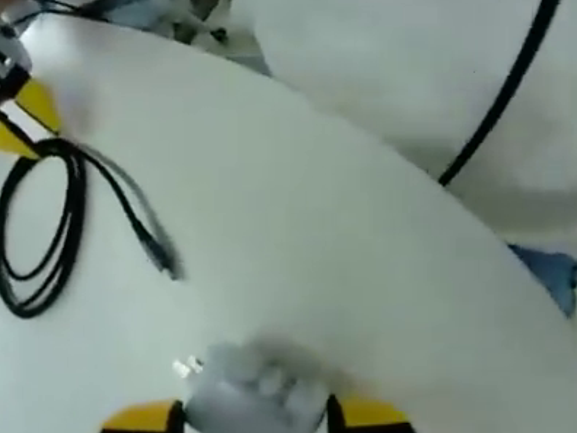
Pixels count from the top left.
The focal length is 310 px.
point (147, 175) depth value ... 165 mm
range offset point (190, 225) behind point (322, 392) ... 50 mm
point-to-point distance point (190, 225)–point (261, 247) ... 40 mm
